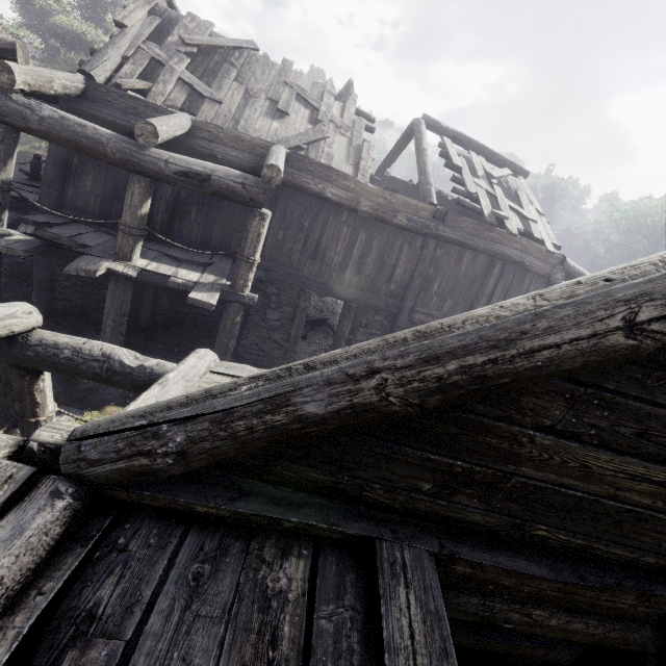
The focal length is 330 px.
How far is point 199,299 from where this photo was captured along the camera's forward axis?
253 inches

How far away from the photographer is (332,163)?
32.2 feet

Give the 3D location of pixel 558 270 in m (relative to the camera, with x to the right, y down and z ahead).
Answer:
(7.22, -2.02, 10.67)

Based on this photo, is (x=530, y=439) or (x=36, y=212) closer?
(x=530, y=439)

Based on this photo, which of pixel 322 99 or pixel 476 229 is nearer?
pixel 476 229

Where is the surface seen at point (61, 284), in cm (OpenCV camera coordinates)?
(-707, -126, 869)

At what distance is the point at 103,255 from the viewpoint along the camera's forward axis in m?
6.61

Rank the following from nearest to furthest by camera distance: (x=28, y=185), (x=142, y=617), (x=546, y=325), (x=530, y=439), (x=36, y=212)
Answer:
(x=546, y=325), (x=142, y=617), (x=530, y=439), (x=36, y=212), (x=28, y=185)

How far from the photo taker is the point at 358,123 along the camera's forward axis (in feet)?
36.4

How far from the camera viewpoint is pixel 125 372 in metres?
4.33

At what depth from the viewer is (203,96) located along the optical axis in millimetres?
8945

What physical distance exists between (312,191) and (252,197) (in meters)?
2.65

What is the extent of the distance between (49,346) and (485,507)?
516cm

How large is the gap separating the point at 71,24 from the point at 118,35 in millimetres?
14505

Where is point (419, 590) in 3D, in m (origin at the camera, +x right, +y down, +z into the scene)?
(0.50, 1.49, 1.93)

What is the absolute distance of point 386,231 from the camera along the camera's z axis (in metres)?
9.59

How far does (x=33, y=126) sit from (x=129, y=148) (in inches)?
58.3

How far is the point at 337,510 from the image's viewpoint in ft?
7.38

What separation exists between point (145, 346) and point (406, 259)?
7.59m

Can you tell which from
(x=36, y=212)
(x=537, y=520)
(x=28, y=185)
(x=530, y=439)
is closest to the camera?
(x=530, y=439)

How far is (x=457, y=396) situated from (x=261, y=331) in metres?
8.90

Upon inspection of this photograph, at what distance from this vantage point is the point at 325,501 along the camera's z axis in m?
2.26
